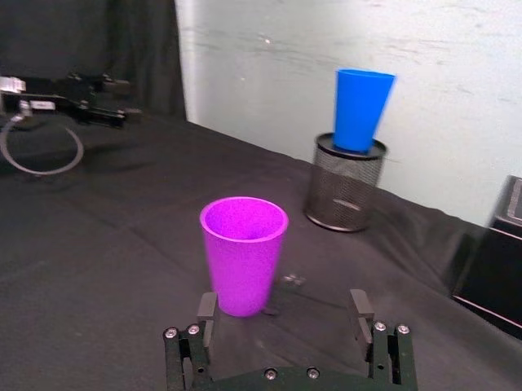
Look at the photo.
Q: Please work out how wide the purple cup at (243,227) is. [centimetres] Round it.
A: about 5 cm
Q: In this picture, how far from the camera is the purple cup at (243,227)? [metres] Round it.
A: about 0.28 m
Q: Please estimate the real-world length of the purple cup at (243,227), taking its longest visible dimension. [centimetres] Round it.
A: about 9 cm
